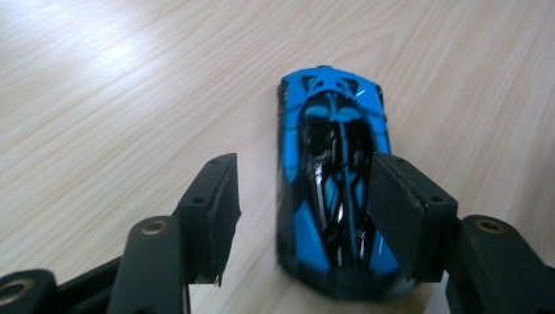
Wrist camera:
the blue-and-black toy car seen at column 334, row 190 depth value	14.1 centimetres.
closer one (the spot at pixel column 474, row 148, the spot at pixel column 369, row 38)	The spot at pixel column 474, row 148.
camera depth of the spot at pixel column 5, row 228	15.1 centimetres.
